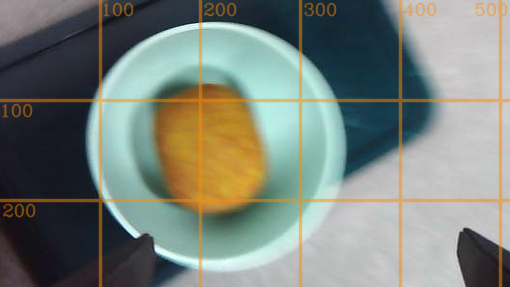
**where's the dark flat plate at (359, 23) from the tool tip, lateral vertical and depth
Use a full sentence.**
It needs 3.3 centimeters to the right, 4.1 centimeters up and 19.2 centimeters forward.

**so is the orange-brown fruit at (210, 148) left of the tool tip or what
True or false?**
True.

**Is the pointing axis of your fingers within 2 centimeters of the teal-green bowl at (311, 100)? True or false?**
True.

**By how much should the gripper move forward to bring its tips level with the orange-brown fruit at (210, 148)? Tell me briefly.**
Roughly 10.5 centimeters ahead of the tips.

